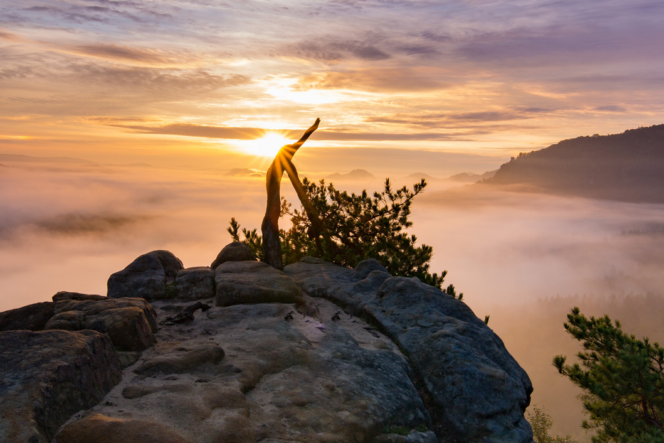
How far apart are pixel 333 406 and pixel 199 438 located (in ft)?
10.8

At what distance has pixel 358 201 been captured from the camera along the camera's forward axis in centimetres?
2669

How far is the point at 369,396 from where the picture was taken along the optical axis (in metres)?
11.7

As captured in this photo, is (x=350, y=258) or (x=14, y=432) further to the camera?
(x=350, y=258)

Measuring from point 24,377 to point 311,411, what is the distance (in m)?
5.76

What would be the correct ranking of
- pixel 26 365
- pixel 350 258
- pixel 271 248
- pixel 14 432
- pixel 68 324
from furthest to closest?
pixel 350 258, pixel 271 248, pixel 68 324, pixel 26 365, pixel 14 432

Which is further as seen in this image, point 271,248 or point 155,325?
point 271,248

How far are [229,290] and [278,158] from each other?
703cm

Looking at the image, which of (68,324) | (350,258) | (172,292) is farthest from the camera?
(350,258)

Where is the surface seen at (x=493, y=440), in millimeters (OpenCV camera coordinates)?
(3869, 5376, 12315)

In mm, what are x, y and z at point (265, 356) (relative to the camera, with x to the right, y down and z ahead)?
(-1748, 3495, 12345)

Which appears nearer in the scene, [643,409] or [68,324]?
[68,324]

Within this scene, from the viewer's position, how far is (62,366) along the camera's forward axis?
29.8 feet

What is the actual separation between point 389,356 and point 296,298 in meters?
4.35

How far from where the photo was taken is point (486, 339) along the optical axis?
1522cm

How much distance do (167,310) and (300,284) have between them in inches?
226

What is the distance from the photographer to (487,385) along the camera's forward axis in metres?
13.2

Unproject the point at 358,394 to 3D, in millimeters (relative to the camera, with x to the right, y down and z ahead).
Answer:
(585, 4105, 11549)

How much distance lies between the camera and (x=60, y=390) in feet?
28.8

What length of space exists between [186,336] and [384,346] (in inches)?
231

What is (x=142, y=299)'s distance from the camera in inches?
568

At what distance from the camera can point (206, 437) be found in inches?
343

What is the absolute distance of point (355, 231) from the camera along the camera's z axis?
26886 mm
